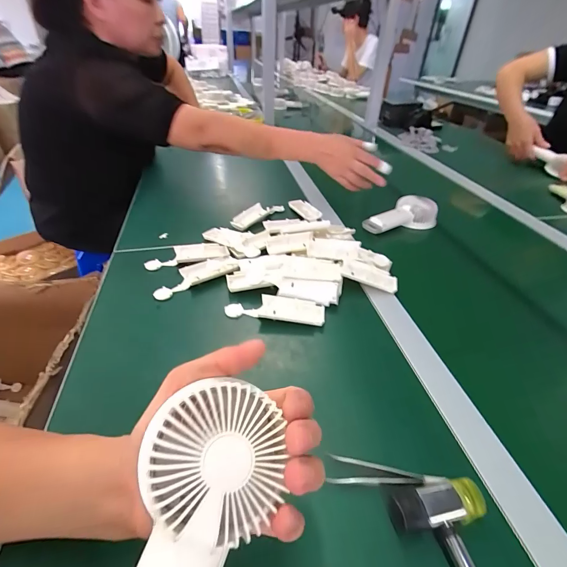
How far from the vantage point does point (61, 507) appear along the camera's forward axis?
0.690 feet

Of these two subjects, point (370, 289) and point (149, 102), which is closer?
point (370, 289)

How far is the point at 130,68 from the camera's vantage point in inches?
26.75

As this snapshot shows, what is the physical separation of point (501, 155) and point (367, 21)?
5.947ft

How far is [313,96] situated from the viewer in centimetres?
205.2

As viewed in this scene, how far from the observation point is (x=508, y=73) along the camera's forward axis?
3.624 ft

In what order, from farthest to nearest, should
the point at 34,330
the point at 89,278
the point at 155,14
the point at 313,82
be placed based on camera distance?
1. the point at 313,82
2. the point at 34,330
3. the point at 155,14
4. the point at 89,278

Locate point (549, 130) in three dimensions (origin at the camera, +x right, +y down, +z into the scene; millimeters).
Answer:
(1115, -642, 1360)

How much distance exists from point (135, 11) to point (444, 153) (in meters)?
1.014

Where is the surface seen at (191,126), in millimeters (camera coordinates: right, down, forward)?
(-191, -326, 672)

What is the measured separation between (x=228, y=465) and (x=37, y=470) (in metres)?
0.158

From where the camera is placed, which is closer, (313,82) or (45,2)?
(45,2)

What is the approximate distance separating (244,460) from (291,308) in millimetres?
289

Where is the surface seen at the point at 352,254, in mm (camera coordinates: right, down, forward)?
(114, -48, 536)

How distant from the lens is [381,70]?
1561mm

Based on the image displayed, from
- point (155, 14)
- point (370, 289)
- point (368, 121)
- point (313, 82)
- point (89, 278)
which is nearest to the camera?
point (370, 289)

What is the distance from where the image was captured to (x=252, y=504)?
0.539 ft

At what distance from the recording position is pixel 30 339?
0.868 m

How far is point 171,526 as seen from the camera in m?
0.155

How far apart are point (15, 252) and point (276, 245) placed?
1.586 metres

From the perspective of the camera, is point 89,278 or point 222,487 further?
point 89,278

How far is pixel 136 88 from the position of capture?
2.251 feet

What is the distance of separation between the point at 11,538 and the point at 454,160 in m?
1.381
